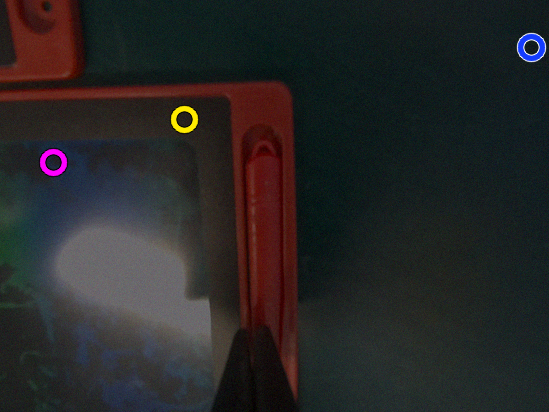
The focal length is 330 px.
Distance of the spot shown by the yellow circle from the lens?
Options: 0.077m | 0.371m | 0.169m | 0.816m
0.077m
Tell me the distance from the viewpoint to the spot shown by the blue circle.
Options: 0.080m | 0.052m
0.080m
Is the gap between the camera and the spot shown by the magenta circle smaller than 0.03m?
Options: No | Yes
No
